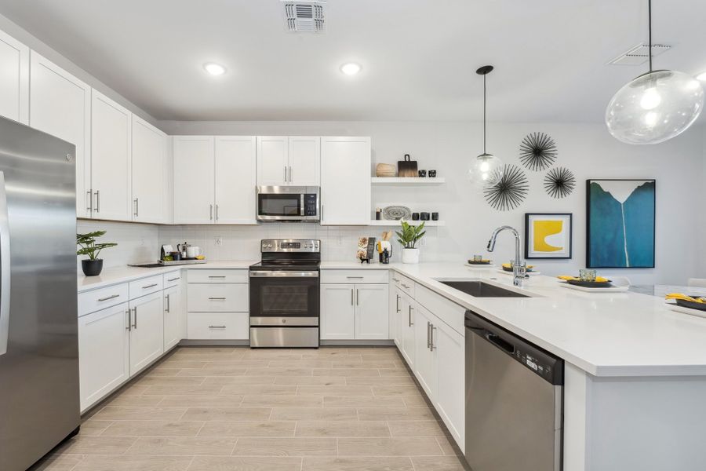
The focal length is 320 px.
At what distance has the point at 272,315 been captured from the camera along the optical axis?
3.38 metres

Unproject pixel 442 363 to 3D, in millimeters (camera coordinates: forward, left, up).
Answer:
(1913, -537, -762)

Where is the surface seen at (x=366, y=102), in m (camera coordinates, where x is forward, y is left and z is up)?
(3.35, -0.14, 1.39)

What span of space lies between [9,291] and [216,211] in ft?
7.62

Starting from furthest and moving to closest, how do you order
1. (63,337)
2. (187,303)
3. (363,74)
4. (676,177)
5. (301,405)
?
(676,177)
(187,303)
(363,74)
(301,405)
(63,337)

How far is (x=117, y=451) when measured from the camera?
1803 millimetres

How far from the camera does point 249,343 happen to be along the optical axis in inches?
135

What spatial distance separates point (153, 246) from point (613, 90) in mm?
5176

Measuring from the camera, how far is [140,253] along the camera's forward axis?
354 centimetres

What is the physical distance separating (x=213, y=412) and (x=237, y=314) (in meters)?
1.31

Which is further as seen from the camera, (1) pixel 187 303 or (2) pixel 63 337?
(1) pixel 187 303

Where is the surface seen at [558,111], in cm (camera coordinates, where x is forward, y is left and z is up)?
(365, -235, 141)

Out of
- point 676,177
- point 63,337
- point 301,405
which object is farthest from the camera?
point 676,177

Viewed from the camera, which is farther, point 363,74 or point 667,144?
point 667,144

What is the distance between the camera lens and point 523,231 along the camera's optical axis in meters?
4.04

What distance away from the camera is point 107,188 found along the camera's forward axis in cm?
254

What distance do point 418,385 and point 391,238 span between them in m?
1.86

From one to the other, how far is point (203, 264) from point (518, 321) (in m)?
3.28

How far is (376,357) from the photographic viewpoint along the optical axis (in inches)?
126

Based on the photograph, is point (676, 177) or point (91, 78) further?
point (676, 177)

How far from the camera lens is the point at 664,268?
401 centimetres

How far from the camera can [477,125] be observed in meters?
4.02

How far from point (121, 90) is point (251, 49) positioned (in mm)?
1650
